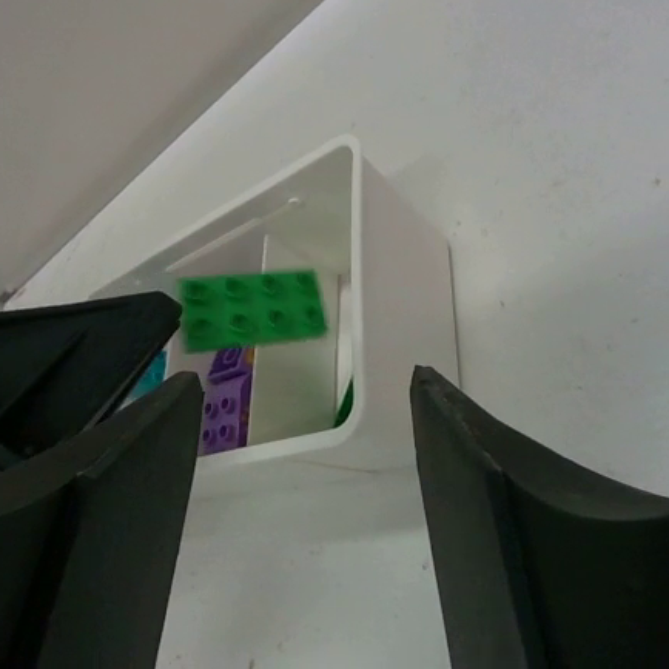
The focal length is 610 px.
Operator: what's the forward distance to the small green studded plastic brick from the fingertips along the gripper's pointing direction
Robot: 8.4 cm
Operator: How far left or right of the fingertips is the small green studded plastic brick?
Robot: Left: 2.4 cm
